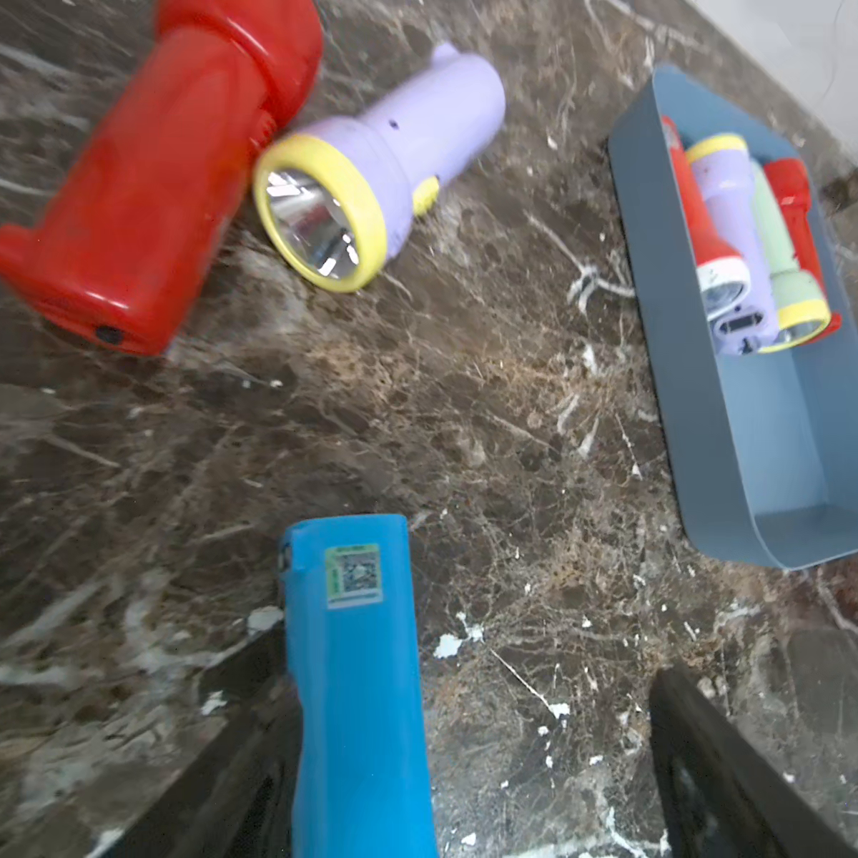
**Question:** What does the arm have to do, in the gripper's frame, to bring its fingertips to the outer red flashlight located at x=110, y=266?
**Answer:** 8.8 cm to the left; 6.8 cm up; 5.9 cm forward.

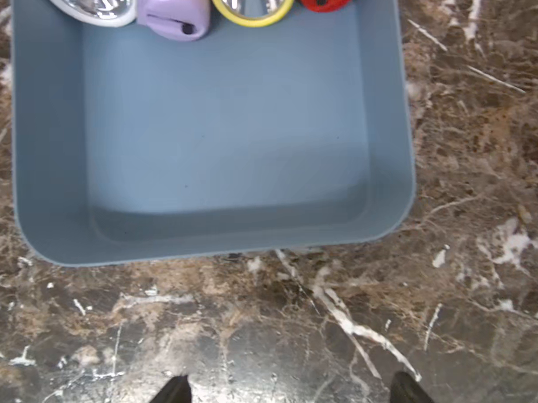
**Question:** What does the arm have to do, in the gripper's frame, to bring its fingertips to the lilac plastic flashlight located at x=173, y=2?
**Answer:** 5.9 cm to the left; 11.2 cm up; 11.3 cm forward.

